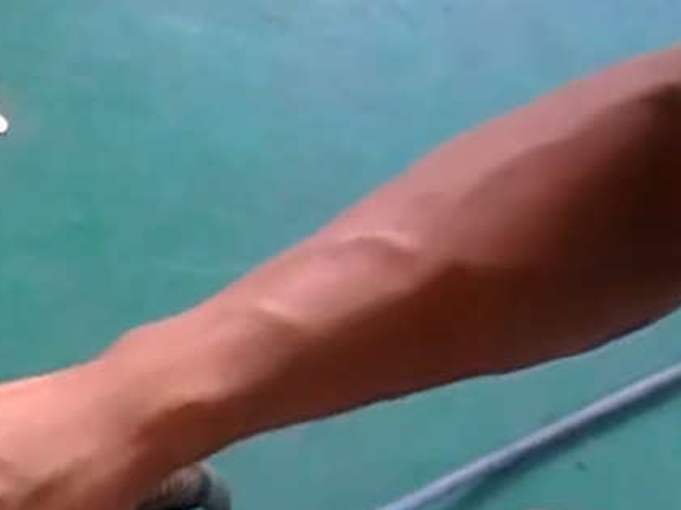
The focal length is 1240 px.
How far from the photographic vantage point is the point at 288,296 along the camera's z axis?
0.40 m

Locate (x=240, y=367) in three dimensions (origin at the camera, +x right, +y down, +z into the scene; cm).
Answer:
(-3.1, 3.5, 38.6)

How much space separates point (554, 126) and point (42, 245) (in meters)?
1.22

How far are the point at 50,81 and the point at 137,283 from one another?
0.32 meters

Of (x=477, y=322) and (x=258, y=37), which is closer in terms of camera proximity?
(x=477, y=322)

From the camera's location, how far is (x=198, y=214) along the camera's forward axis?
1.65 meters

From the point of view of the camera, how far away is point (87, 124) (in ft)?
5.43

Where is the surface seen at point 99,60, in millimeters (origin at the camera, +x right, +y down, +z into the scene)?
(-334, -270, 1702)

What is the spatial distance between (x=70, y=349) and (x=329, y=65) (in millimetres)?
539

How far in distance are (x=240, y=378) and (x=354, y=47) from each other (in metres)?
1.42

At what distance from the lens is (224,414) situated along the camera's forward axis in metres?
0.39

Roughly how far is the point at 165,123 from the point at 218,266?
0.687 feet

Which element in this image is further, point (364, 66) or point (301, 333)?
point (364, 66)

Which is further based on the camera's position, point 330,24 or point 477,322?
point 330,24

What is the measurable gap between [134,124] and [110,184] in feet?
0.31

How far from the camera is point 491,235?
415 mm

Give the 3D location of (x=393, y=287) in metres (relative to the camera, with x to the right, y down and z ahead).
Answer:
(0.017, 0.010, 0.403)

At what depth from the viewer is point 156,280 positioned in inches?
63.95

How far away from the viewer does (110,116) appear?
5.458ft

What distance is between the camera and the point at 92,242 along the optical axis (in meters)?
1.59

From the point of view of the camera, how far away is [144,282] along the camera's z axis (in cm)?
160.8
